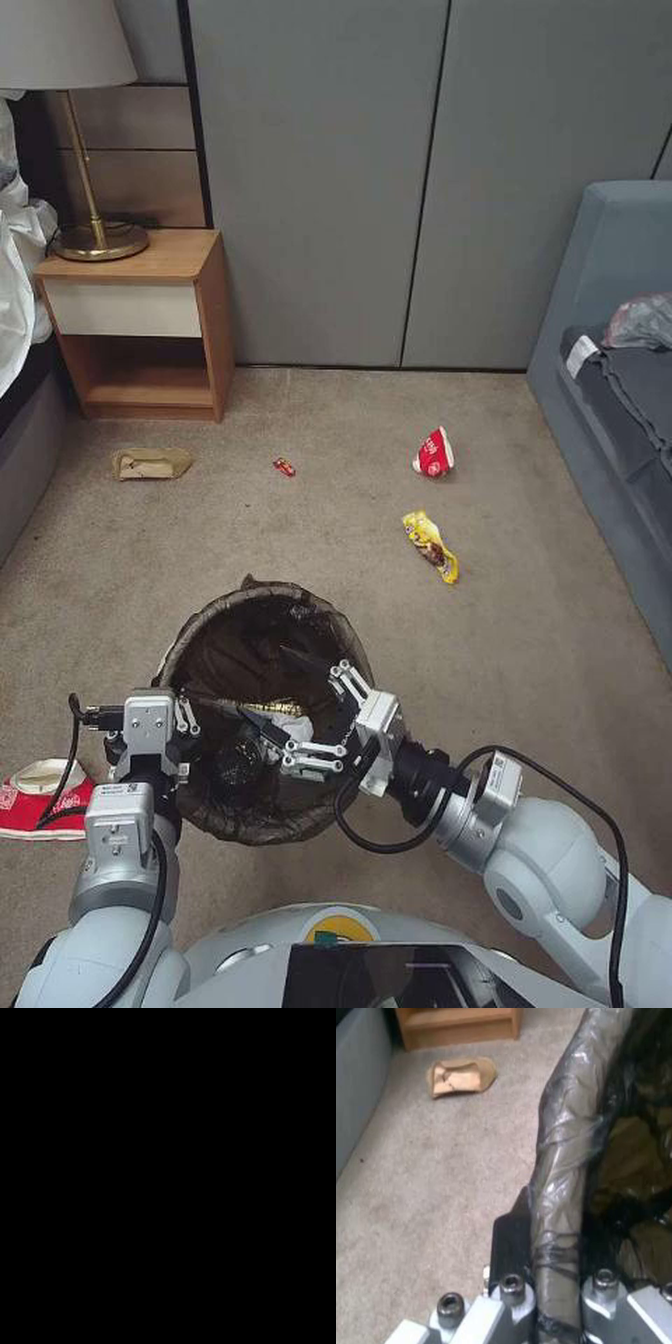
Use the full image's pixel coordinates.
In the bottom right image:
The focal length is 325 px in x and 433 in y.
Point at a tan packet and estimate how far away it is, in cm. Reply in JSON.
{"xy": [461, 1078], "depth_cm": 93.5}
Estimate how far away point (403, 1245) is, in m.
0.644
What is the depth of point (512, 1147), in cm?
78.0
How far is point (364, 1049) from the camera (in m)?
0.904
